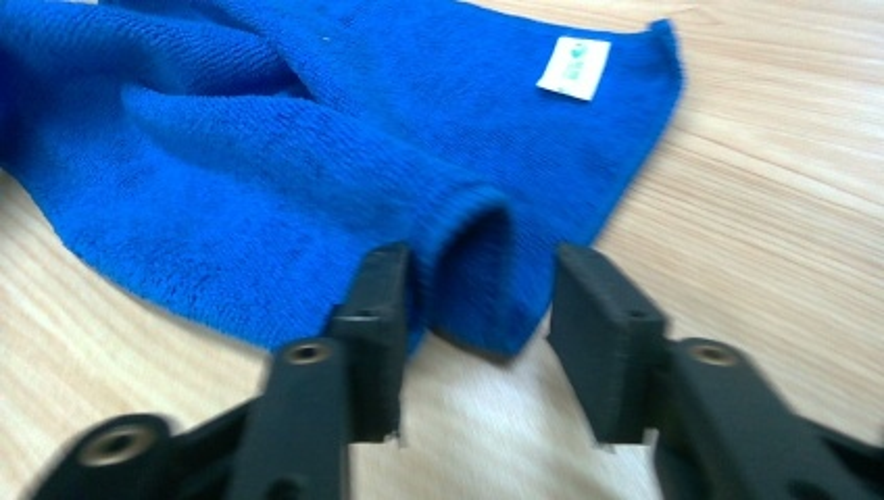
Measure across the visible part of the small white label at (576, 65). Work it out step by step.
Real size: about 2.1 cm
Endpoints: (550, 58), (602, 73)
Size in pixels = sqrt((602 - 550)^2 + (73 - 58)^2) = 54 px
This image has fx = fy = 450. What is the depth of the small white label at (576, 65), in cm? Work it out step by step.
Distance = focal length * real size / size in pixels = 450 * 2.1 / 54 = 17.5 cm
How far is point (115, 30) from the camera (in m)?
0.172
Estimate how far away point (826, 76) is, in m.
0.163
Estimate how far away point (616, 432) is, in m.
0.073
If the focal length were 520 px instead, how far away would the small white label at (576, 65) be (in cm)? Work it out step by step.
Distance = focal length * real size / size in pixels = 520 * 2.1 / 54 = 20.2 cm
